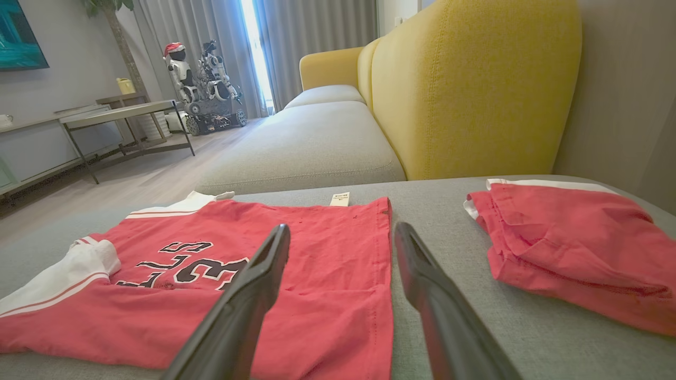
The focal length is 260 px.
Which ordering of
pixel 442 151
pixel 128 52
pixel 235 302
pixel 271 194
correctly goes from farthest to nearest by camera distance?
pixel 128 52 → pixel 442 151 → pixel 271 194 → pixel 235 302

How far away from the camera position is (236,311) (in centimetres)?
6.8

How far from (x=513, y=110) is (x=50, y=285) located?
2.405 ft

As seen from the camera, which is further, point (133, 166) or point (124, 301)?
point (133, 166)

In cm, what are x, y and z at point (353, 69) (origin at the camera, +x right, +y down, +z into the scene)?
(13.8, -138.9, 255.2)

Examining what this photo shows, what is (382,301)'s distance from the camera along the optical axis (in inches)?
8.08

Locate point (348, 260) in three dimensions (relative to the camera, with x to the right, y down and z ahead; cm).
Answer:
(0.9, 5.0, 26.1)

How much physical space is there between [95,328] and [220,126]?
3321 mm

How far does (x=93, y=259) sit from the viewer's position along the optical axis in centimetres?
27.0

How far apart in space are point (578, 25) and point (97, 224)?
0.908m

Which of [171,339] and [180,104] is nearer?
[171,339]

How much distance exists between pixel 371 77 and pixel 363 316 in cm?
155.0

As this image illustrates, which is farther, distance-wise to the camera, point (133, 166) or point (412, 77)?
point (133, 166)

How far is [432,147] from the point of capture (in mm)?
557

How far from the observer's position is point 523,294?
0.698 ft

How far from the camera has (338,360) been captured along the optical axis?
17.1 centimetres

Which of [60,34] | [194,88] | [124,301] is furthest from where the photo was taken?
[194,88]

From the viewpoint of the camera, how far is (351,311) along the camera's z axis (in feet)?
0.643

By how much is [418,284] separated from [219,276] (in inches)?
9.18

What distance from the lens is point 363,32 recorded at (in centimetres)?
317.3

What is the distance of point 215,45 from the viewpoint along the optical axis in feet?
9.917

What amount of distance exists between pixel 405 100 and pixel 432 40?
0.514ft

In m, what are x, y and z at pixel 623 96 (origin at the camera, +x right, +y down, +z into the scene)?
(0.471, -0.190, 0.405)
